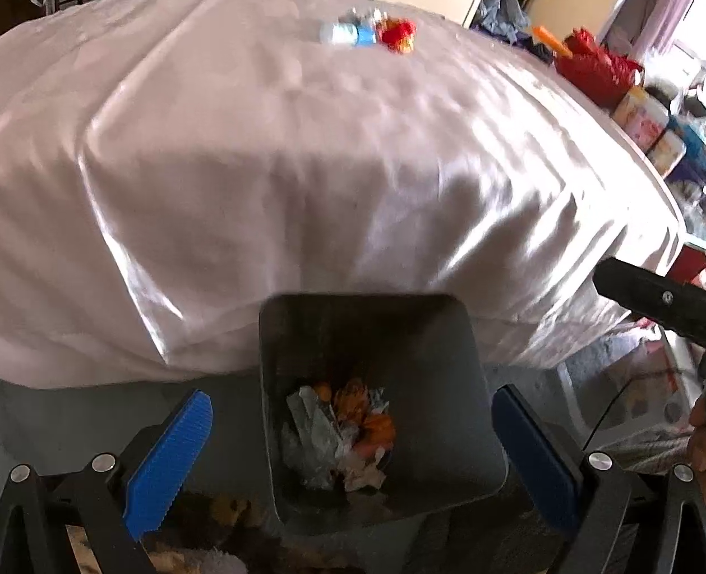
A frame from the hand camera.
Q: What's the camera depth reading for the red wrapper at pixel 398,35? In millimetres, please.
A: 272 millimeters
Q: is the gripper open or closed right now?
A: it's wide open
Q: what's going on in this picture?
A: a gripper with blue pads is over a dark bin with crumpled trash in it, next to a table covered with a shiny pinkish cloth that has a few small items on top.
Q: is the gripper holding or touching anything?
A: no, it doesn't look like it's holding anything.
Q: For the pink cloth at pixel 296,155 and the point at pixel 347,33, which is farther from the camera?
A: The point at pixel 347,33
